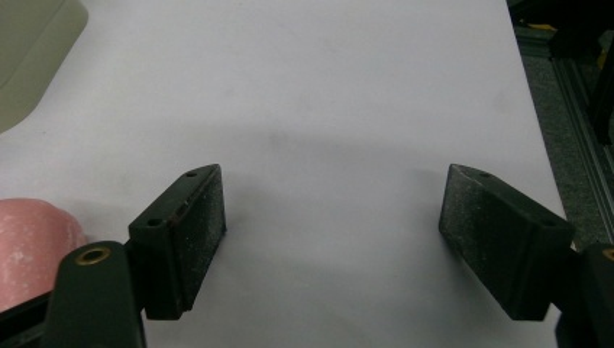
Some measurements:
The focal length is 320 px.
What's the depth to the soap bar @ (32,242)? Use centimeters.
approx. 7.5 cm

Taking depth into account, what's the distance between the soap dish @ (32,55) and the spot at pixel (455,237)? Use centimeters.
approx. 16.8 cm

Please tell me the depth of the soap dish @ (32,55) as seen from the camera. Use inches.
approx. 4.9 in

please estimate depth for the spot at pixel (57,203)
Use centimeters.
approx. 10.8 cm

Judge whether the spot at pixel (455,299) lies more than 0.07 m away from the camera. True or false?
true

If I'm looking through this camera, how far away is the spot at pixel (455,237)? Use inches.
approx. 3.5 in

